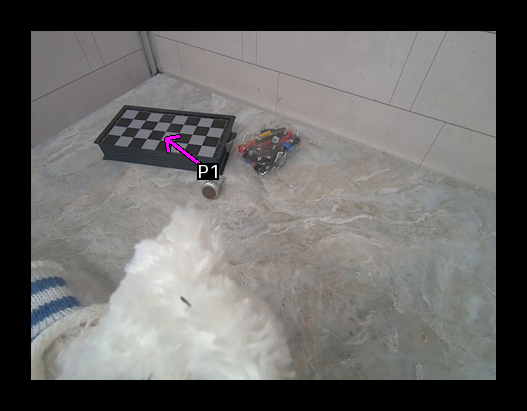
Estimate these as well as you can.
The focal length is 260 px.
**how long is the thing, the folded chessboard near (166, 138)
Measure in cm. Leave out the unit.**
24.9

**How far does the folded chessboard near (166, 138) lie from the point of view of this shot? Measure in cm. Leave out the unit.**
50.3

